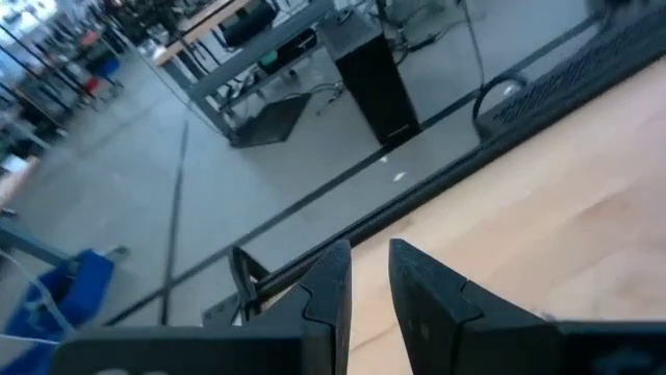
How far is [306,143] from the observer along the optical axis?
6.985 feet

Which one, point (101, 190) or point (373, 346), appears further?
point (101, 190)

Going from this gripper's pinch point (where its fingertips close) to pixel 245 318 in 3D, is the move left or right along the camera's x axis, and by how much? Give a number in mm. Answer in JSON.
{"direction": "left", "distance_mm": 118}

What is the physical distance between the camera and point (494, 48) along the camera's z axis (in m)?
2.046

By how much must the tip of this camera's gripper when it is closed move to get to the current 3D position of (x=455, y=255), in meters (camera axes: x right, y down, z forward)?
(0.118, 0.050, 0.251)

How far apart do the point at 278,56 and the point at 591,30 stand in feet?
6.168

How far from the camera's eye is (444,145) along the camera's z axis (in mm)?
1630

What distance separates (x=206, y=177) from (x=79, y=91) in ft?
8.187

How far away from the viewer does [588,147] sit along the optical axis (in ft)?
1.233

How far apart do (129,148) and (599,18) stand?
3.889 metres

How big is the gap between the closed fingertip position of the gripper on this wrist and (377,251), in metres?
0.304

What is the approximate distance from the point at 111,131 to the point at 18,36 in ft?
3.657

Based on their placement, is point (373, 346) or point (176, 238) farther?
point (176, 238)

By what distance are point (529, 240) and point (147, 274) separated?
82.29 inches

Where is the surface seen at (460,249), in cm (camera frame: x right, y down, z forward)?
(13.4, 6.2, 36.3)

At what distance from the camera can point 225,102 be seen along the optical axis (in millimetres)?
2515

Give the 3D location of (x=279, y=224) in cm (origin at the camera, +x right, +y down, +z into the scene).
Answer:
(-29.3, 17.1, 175.2)

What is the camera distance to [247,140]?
2.504 metres

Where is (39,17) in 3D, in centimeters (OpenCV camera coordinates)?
(-267.6, -157.1, 301.4)

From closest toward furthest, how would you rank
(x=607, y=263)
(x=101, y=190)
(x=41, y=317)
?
(x=607, y=263) < (x=41, y=317) < (x=101, y=190)

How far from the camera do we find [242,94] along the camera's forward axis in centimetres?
249.7

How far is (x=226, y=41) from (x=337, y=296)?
2317 millimetres

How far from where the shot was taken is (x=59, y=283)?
194.2cm

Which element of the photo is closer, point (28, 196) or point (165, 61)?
point (165, 61)

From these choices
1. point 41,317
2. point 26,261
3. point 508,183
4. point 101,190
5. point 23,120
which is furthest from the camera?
point 23,120

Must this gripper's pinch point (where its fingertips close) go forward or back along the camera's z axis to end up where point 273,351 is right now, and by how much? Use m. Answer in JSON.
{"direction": "back", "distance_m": 0.074}

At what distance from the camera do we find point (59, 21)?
10.236 feet
